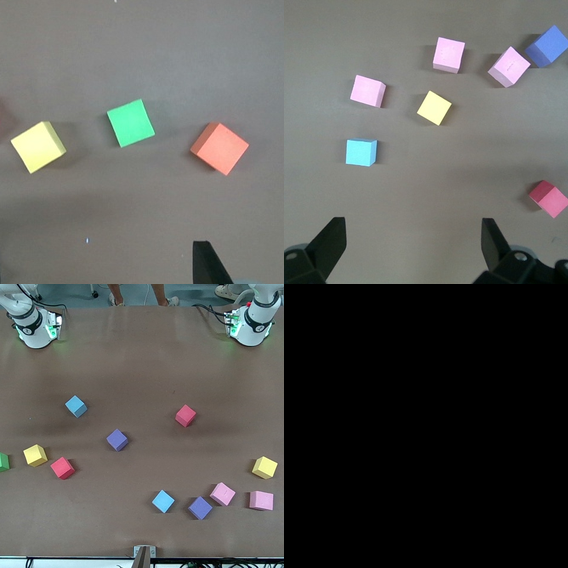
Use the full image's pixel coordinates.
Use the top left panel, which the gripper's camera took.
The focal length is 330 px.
In the real world, how wide is the orange cube @ (220, 148)? Reply in plain English.

Roughly 7.2 centimetres.

Please tell me the depth of the orange cube @ (220, 148) as seen from the camera. Reply in plain English.

The orange cube @ (220, 148) sits about 51.9 centimetres away.

